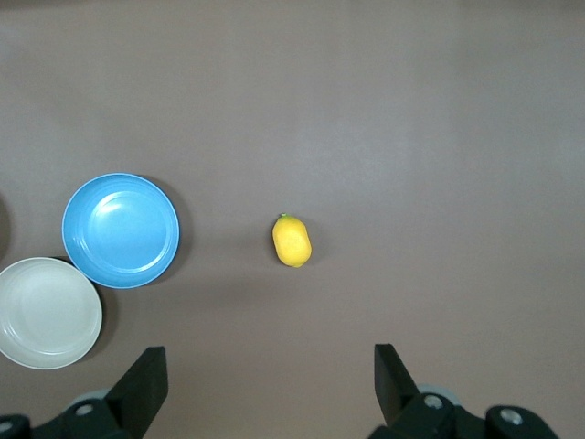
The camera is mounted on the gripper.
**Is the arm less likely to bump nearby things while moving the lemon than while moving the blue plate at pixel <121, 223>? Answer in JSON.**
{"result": "yes"}

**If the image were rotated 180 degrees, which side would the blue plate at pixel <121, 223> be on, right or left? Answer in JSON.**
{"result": "right"}

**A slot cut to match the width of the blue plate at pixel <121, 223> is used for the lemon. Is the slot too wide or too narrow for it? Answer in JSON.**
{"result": "too wide"}

